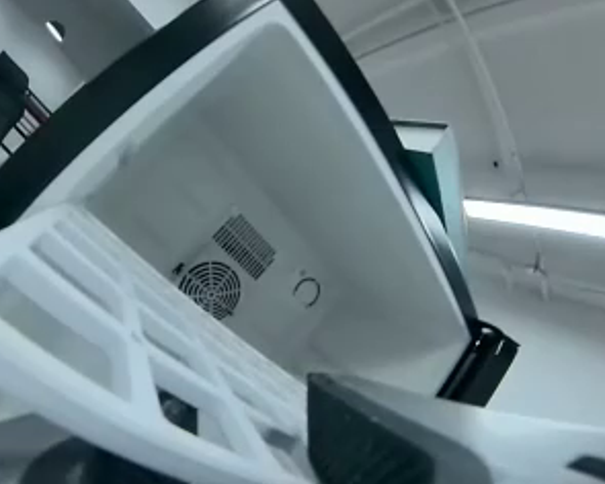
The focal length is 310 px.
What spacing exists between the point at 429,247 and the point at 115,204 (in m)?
0.305

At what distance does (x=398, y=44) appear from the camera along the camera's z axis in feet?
7.229

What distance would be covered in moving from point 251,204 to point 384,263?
172mm

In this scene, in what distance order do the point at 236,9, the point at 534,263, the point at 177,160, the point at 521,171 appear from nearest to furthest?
the point at 236,9 → the point at 177,160 → the point at 521,171 → the point at 534,263

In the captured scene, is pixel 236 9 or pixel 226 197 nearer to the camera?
pixel 236 9

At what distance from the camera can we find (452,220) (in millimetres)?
259

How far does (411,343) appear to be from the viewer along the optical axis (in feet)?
1.180

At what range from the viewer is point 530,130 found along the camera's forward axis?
2.124 meters

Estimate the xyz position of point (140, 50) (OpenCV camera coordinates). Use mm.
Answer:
(-70, -85, 111)

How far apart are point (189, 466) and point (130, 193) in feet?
0.989

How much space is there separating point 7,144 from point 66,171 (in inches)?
124.37

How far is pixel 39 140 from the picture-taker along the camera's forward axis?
0.096 m

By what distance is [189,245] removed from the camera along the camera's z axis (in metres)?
0.342

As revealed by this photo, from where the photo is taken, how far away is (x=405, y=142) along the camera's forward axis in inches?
8.55

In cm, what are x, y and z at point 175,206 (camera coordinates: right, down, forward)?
(-14.1, -4.0, 32.4)

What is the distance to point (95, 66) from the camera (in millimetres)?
2706

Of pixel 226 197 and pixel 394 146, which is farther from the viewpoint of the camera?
pixel 226 197

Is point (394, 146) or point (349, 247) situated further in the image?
point (349, 247)

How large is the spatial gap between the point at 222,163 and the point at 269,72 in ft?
0.575

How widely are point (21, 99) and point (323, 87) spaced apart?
2.666 m

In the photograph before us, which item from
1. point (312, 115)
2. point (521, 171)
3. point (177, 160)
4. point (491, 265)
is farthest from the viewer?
point (491, 265)

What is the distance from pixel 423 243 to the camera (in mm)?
246

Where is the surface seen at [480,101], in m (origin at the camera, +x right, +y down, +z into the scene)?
(1.419, -1.071, 2.160)
